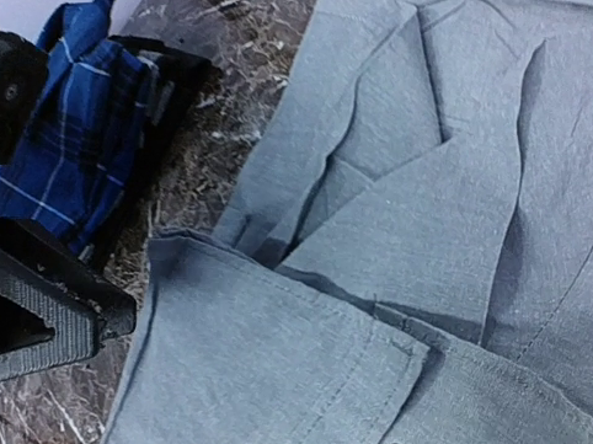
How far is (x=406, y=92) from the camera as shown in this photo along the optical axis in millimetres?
186

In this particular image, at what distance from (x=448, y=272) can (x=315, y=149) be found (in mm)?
101

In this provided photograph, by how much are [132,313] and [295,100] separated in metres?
0.151

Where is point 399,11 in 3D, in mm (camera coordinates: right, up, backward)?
(57, 122, -217)

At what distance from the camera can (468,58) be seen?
0.185 m

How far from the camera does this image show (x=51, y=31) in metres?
0.361

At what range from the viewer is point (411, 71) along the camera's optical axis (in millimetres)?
186

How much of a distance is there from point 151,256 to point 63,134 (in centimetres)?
17.4

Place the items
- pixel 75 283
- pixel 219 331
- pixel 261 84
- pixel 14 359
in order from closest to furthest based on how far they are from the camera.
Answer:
pixel 14 359
pixel 75 283
pixel 219 331
pixel 261 84

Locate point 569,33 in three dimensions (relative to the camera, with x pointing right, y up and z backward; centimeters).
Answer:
(12.1, 8.8, -15.0)

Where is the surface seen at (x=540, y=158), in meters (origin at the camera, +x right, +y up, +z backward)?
(0.097, 0.027, -0.148)

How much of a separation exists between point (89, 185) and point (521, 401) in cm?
30.9

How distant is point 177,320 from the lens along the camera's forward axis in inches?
7.94

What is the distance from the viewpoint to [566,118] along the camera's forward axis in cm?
14.5

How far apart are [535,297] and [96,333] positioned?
153 mm

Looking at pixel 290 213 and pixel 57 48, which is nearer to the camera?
pixel 290 213

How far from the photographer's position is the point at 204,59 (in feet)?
1.065

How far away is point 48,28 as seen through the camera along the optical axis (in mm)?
360

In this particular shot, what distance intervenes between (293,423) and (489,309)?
3.45 inches

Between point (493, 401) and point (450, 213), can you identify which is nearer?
point (493, 401)

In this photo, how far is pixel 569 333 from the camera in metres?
0.122

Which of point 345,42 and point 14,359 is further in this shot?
point 345,42

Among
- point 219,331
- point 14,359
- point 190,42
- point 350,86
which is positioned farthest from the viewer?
point 190,42
